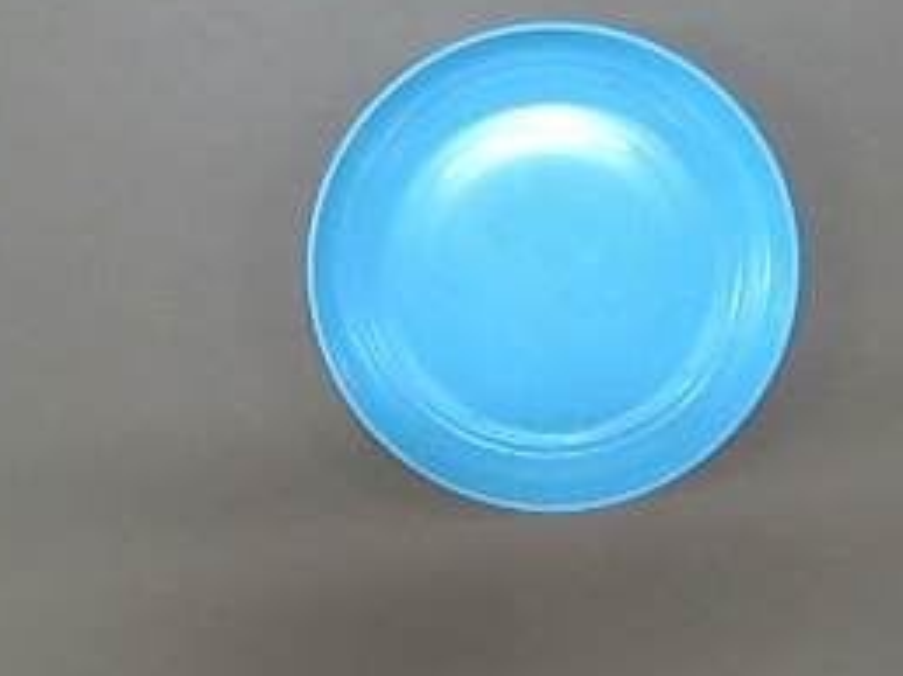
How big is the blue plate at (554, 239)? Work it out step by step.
True span ≈ 19.7 cm
Opposite edges: (309, 267), (799, 267)
Apparent span = 799 - 309 = 490 px
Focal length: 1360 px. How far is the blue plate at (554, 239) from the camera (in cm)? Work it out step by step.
Depth = focal length · true span / apparent span = 1360 · 19.7 / 490 = 54.7 cm
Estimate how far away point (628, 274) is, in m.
0.563
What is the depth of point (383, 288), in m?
0.561
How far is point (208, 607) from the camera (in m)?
0.589
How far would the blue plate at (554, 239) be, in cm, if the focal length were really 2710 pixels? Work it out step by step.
Depth = focal length · true span / apparent span = 2710 · 19.7 / 490 = 109.0 cm
